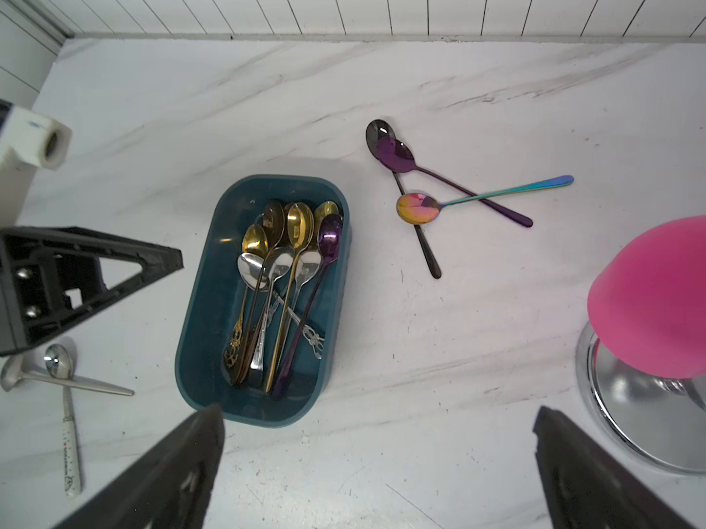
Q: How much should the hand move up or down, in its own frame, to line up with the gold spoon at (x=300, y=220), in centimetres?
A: Shift 7.0 centimetres down.
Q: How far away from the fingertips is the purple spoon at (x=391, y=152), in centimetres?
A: My estimate: 35.3 centimetres.
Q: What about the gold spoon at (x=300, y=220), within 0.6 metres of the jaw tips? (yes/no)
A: yes
